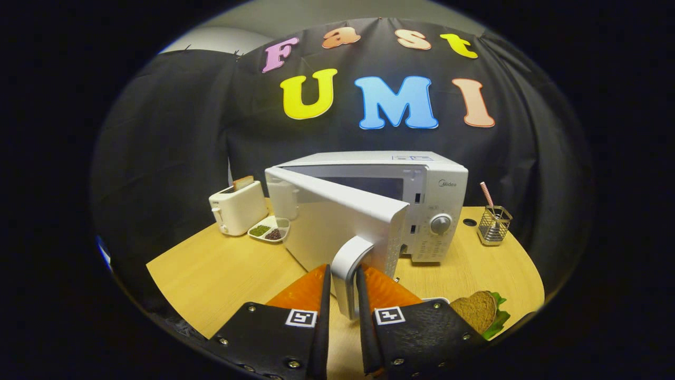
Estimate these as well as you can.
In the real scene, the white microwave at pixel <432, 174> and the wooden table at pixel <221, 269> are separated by 56.6 centimetres, point to point.
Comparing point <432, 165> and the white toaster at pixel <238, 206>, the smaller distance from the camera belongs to point <432, 165>.
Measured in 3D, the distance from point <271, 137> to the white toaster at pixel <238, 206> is 50.0 centimetres.
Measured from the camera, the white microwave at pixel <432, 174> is 25.4 centimetres away.
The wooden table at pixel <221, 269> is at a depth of 35.4 centimetres.
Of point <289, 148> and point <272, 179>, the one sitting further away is point <289, 148>.
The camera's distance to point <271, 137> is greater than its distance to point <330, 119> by 10.9 centimetres.
